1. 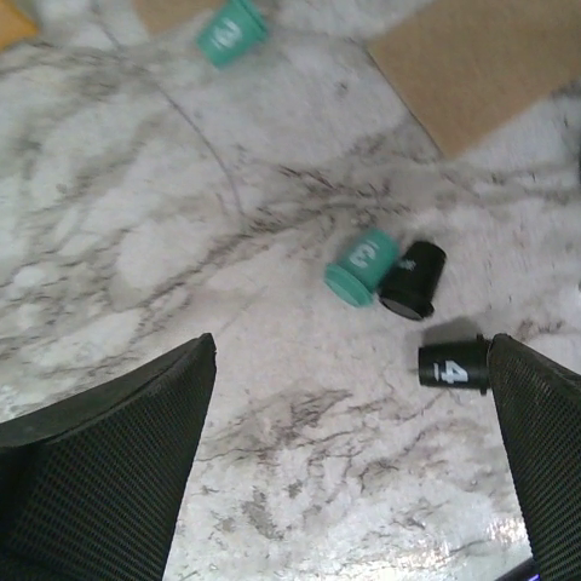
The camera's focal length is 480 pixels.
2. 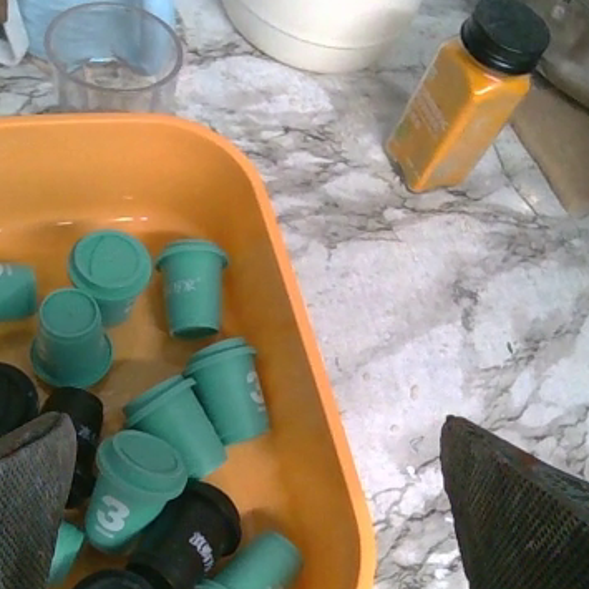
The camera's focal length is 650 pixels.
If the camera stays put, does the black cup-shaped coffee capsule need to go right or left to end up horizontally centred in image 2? right
